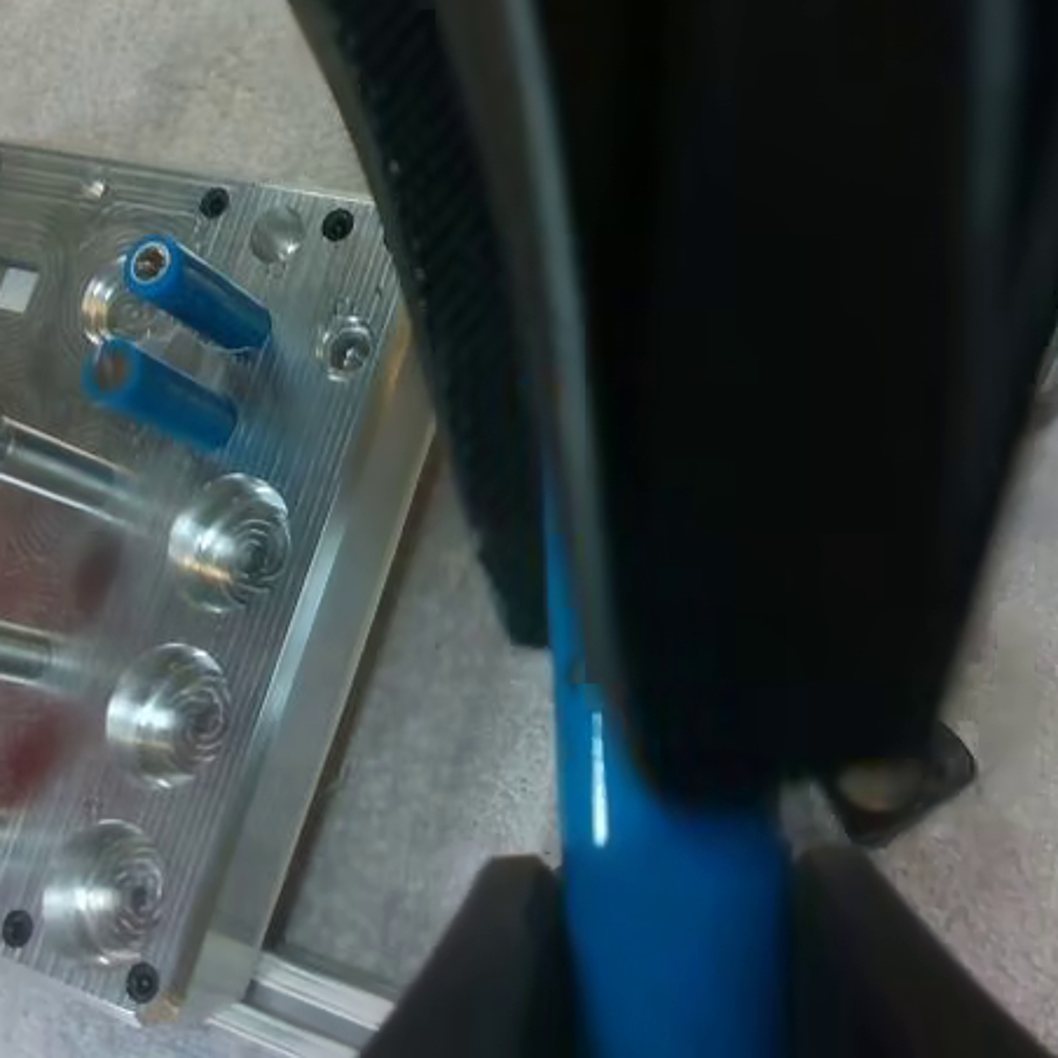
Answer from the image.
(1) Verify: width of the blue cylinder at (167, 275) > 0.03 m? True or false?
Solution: false
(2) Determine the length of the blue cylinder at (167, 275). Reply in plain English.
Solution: I'd say 0.05 m.
